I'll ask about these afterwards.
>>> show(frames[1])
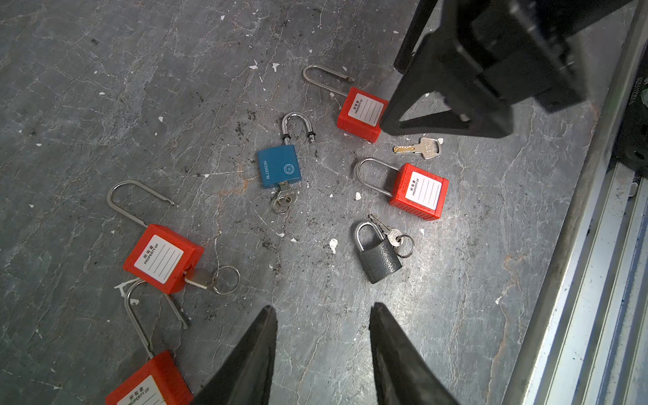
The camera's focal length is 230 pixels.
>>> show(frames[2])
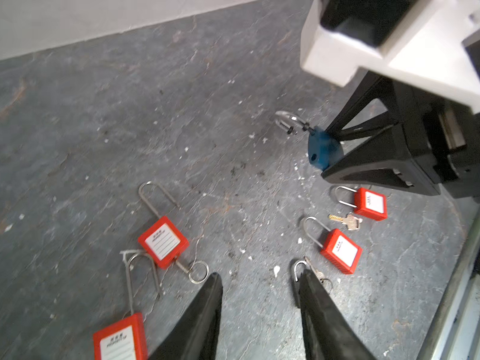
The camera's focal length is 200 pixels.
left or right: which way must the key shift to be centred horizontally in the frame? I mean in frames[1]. Left.
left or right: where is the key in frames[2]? Right.
